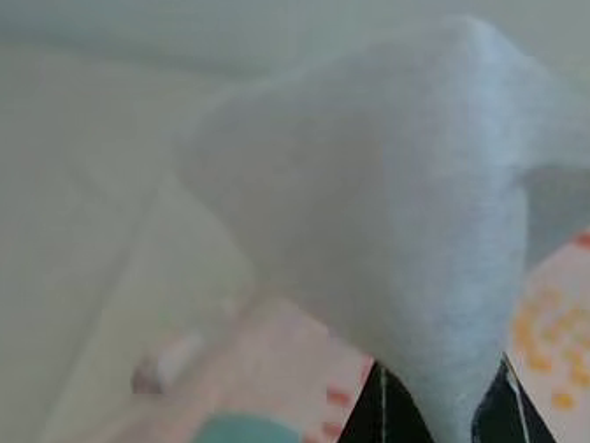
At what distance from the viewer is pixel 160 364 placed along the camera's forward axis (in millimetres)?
446

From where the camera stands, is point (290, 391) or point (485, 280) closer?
point (485, 280)

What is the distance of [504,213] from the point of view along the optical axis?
73 millimetres

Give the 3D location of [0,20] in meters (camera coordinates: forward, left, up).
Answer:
(0.904, 0.343, 0.236)

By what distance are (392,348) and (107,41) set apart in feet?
2.87

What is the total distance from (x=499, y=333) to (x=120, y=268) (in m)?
0.49

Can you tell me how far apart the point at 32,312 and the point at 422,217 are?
45.8cm

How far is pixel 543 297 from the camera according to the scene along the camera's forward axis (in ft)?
0.84

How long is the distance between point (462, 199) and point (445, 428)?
0.078 ft

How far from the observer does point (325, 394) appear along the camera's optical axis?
229mm

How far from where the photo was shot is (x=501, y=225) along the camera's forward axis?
73mm

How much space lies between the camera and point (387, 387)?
0.252 ft

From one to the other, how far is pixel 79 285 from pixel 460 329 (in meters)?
0.48

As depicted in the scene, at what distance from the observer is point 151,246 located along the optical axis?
565 millimetres

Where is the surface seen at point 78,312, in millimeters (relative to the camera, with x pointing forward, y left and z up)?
(491, 141, -60)

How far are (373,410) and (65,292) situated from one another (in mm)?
462

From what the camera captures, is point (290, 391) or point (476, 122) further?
point (290, 391)

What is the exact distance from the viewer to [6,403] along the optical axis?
41.7 cm

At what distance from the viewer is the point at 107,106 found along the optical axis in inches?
31.57

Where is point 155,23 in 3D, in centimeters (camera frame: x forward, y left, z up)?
(87.0, 16.0, 22.9)
